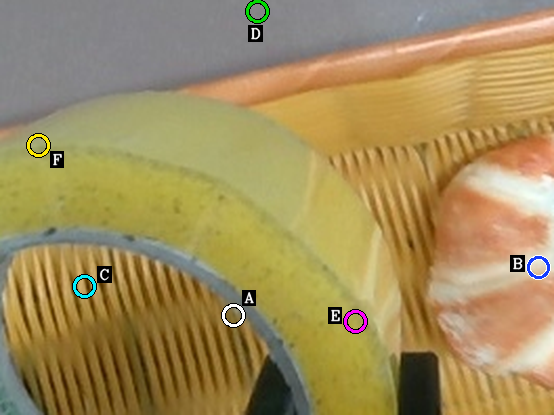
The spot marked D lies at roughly 335 millimetres from the camera.
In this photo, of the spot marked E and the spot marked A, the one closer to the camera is the spot marked E.
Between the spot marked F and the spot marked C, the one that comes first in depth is the spot marked F.
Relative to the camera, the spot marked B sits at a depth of 286 millimetres.
